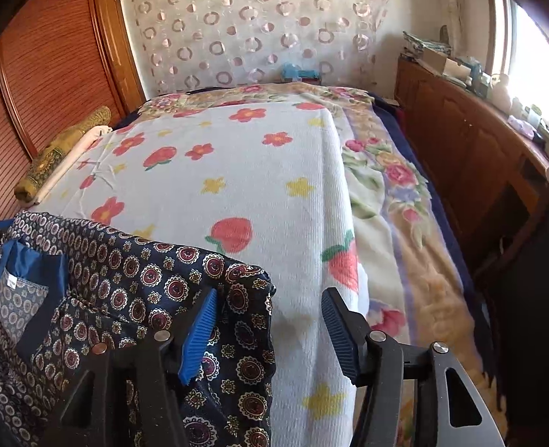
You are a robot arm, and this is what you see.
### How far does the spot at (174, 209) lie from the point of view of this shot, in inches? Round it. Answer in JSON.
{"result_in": 8}

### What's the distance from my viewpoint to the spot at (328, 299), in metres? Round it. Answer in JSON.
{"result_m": 0.11}

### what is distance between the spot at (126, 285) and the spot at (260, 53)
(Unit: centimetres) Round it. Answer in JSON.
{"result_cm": 204}

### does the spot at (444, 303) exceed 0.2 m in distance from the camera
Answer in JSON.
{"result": true}

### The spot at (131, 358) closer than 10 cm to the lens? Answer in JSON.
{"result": true}

